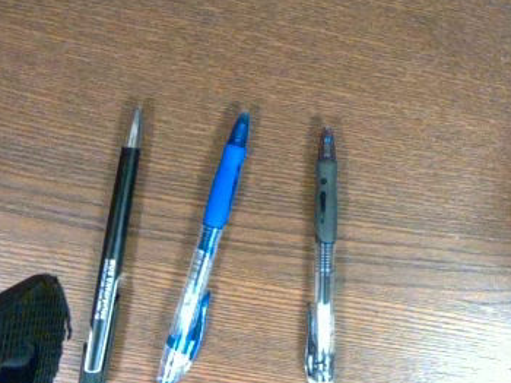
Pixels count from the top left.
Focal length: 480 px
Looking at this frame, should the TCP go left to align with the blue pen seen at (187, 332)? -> Yes
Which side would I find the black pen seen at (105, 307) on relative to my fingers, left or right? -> left
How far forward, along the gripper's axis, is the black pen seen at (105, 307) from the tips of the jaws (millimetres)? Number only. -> 92
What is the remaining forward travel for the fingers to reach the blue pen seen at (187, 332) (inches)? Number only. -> 3.5
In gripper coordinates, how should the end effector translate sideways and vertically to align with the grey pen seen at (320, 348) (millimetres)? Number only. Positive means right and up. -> [9, -126]
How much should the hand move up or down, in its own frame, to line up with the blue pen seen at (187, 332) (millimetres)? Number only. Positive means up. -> -114
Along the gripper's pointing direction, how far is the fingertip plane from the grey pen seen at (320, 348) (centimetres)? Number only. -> 9.1
